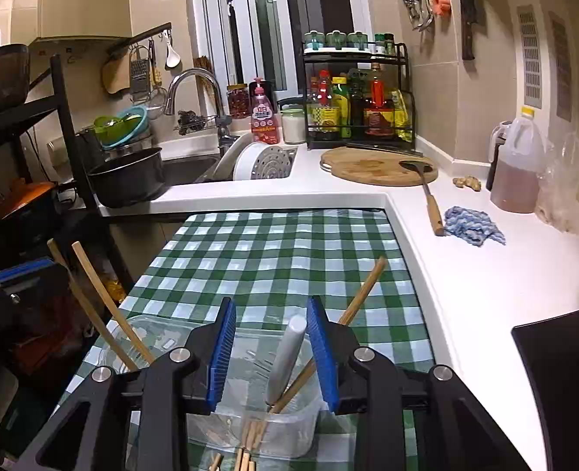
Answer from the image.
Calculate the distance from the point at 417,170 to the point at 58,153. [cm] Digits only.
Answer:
129.5
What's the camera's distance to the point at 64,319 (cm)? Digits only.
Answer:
56.4
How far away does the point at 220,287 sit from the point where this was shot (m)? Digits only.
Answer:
0.427
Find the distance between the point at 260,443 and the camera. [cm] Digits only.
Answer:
18.9
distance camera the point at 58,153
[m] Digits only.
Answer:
0.747
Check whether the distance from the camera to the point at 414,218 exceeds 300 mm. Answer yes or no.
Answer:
yes
